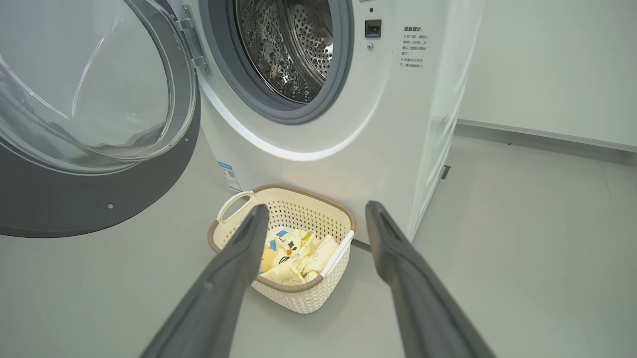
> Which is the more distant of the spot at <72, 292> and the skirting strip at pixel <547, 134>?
The skirting strip at pixel <547, 134>.
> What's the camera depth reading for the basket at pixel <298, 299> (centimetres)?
41.8 centimetres.
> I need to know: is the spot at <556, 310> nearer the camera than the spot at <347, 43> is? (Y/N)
N.
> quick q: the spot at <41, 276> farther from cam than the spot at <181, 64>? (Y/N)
Y.
